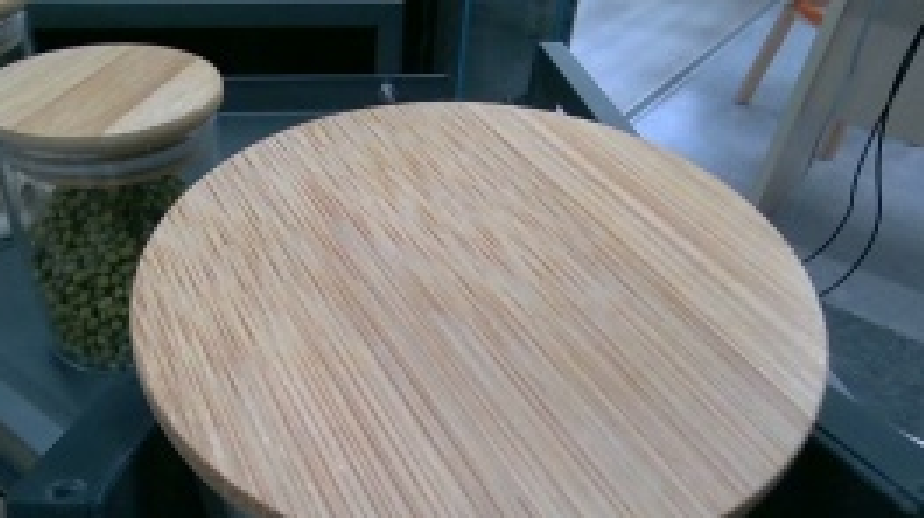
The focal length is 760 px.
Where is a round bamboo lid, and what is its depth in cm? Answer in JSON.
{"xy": [92, 99], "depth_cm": 21.3}
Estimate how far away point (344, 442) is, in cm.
6.2
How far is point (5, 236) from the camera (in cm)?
29.8
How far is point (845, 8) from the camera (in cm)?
125.1
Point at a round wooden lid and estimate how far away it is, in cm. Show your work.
Position in the image: (481, 344)
Opposite edges: (134, 344), (824, 344)
Size in the image = 824 - 134 = 690 px
Actual size ≈ 6.3 cm
Distance = focal length * actual size / size in the image = 760 * 6.3 / 690 = 6.9 cm
